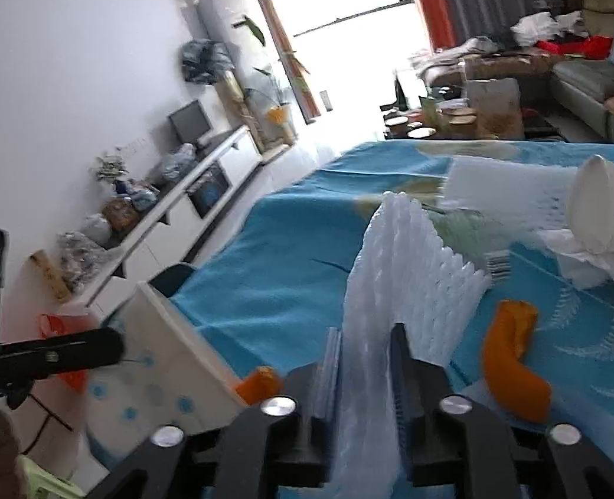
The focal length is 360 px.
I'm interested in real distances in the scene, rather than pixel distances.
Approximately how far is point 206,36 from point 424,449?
3.800m

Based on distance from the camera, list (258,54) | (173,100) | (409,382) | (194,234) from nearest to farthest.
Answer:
(409,382) → (194,234) → (173,100) → (258,54)

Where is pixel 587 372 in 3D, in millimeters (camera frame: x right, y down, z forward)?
(137, 63, 133)

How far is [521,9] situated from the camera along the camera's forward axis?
8.120 ft

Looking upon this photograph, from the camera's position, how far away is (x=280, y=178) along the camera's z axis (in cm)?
279.2

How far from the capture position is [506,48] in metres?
2.128

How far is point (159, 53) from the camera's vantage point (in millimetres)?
2486

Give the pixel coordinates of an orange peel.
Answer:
(515, 367)

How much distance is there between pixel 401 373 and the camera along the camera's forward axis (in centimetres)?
8.8

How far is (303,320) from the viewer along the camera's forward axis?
251mm

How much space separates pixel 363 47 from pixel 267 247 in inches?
155.39

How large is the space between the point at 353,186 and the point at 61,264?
6.073 ft

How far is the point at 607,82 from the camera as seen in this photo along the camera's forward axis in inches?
45.98

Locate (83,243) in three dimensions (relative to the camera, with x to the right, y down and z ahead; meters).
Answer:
(-1.188, -0.033, 1.651)

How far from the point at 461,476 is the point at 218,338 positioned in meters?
0.234

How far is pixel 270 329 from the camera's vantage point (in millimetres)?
258

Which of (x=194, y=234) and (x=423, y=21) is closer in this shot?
(x=194, y=234)

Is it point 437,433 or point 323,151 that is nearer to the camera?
point 437,433
